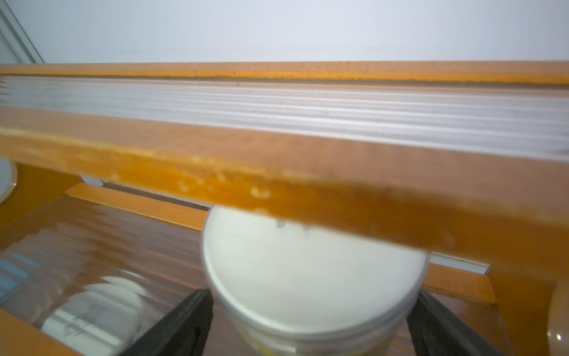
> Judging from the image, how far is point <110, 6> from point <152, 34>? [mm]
85
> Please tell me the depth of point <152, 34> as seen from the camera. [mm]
371
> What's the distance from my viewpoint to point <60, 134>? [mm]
71
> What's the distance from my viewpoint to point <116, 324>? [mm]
157
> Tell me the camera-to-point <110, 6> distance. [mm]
379
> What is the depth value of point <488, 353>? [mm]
54
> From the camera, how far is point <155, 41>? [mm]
375
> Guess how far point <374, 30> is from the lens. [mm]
239
